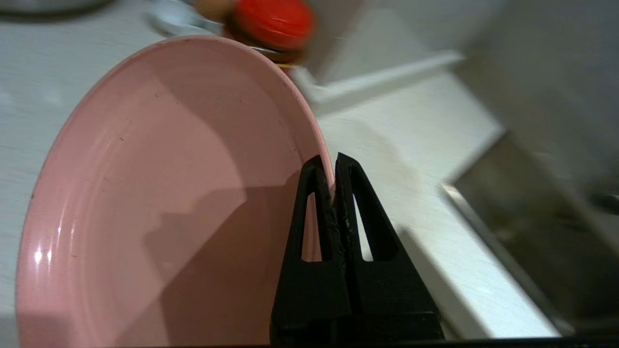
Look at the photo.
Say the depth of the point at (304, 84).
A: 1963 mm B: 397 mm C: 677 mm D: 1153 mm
B
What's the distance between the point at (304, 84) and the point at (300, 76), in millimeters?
12 mm
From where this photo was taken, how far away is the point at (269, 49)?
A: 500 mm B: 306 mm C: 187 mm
B
